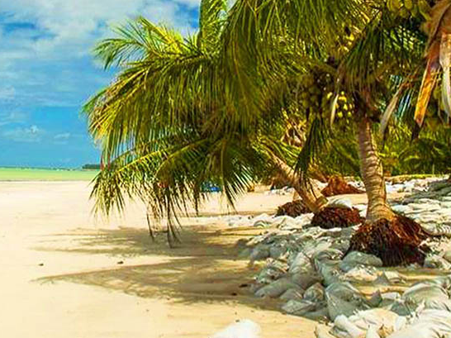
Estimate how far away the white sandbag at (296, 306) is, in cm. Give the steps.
Opposite edges: (281, 305), (314, 307)
True span ≈ 32.3 cm
Span in the image = √((314 − 281)² + (307 − 305)²) = 33 px
Focal length ≈ 650 px
Distance = focal length × true span / span in the image = 650 × 32.3 / 33 = 636.2 cm
